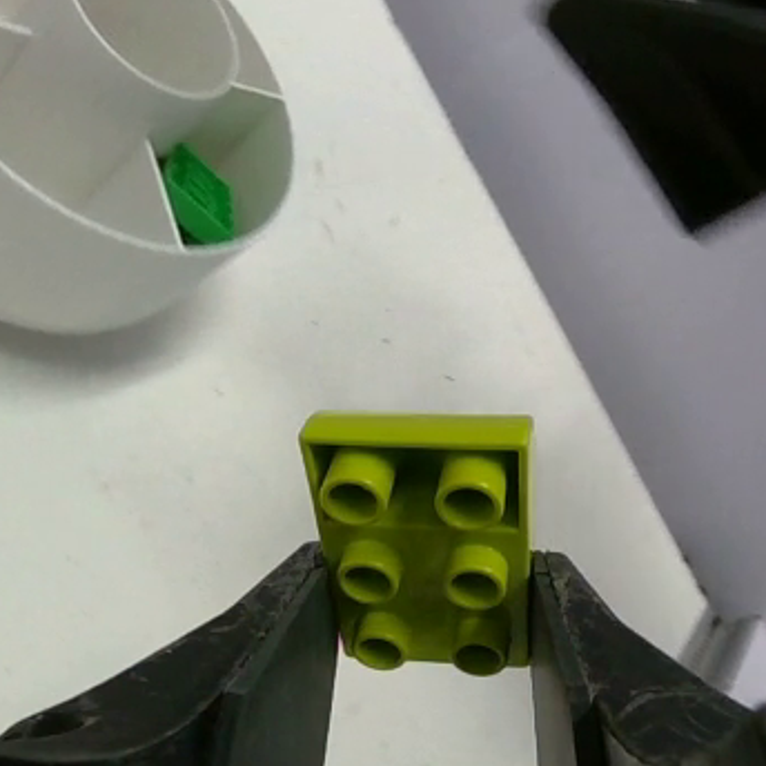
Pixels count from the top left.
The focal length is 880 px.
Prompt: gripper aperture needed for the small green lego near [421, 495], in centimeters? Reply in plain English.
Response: To grasp the small green lego near [421, 495], the gripper must open about 3.2 cm.

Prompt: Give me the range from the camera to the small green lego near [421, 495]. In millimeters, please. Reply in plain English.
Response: The depth of the small green lego near [421, 495] is 132 mm.

